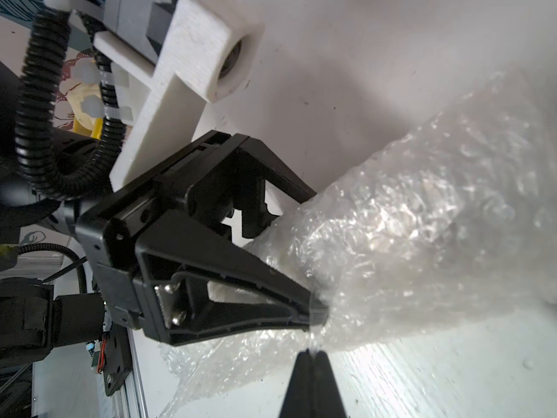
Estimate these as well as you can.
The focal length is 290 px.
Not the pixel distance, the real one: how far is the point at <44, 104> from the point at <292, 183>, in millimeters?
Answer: 110 mm
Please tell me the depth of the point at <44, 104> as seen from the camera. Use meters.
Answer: 0.115 m
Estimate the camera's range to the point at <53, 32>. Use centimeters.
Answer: 11.1 cm
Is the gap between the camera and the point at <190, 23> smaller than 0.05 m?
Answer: no
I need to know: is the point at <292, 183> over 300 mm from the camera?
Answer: no
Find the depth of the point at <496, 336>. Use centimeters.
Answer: 12.0 cm
